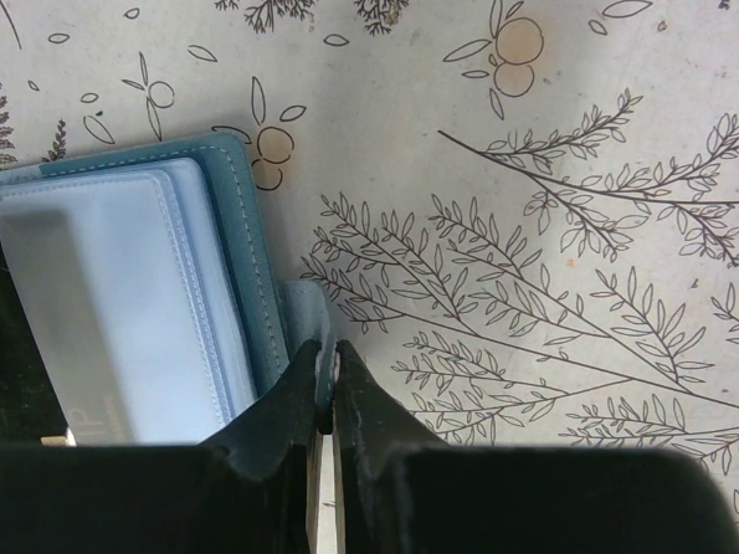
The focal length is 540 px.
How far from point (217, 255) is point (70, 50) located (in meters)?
0.064

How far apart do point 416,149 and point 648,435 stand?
10.0cm

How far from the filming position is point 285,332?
147mm

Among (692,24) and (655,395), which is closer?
(692,24)

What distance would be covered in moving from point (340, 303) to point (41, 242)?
0.263 ft

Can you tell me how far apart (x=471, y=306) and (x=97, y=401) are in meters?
0.110

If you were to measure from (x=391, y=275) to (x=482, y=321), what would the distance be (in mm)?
27

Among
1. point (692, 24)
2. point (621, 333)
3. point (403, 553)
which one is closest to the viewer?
point (403, 553)

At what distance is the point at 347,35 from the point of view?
124 millimetres

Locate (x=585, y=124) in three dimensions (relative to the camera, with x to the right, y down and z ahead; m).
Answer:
(0.049, -0.034, 0.126)

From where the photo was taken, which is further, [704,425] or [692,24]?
[704,425]

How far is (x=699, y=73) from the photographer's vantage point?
12.0 cm

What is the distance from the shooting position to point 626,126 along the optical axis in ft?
0.411

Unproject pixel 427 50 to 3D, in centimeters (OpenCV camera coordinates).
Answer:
(1.3, -5.1, 12.4)

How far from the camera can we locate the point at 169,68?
0.130 metres

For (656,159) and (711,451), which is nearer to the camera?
(656,159)

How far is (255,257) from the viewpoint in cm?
13.6

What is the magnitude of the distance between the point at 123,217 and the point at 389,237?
6.7cm

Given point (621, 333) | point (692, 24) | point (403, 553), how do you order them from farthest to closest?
point (621, 333) > point (692, 24) > point (403, 553)

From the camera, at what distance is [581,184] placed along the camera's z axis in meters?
0.130

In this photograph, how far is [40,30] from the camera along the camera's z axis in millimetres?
129

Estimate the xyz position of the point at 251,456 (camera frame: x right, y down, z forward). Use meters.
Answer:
(-0.016, 0.024, 0.071)

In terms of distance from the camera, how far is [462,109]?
0.127m
